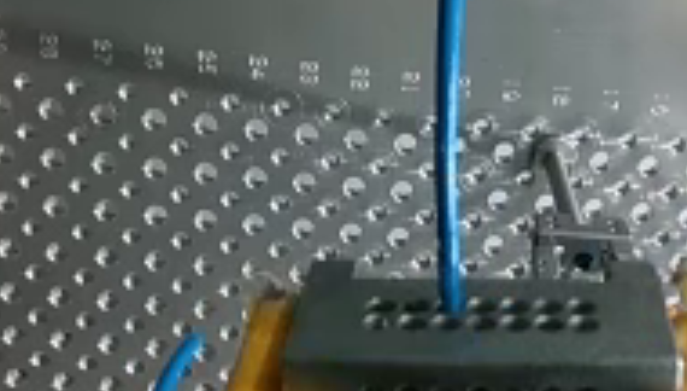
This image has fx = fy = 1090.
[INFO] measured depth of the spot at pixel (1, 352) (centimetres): 50.9
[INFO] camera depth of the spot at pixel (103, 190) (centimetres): 48.2
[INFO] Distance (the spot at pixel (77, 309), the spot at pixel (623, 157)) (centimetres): 24.8
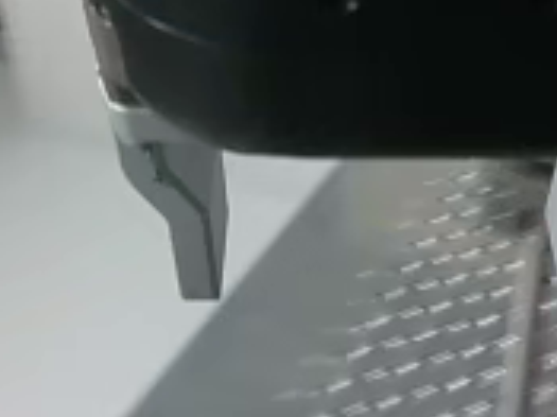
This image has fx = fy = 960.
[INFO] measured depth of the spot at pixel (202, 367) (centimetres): 37.3
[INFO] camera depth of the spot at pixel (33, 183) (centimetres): 173.8
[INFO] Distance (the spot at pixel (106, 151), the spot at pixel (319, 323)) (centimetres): 146.8
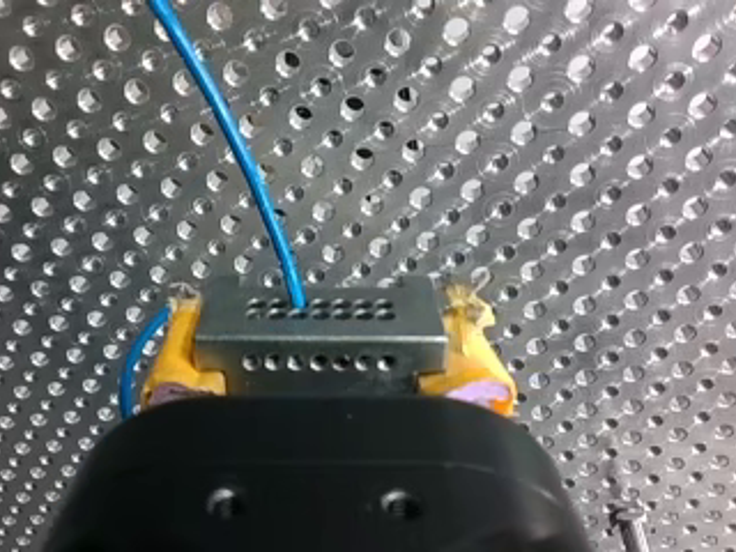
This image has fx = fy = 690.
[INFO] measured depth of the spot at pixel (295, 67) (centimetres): 25.6
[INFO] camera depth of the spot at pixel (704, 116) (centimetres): 25.4
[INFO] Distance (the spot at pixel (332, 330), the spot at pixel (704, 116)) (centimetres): 19.1
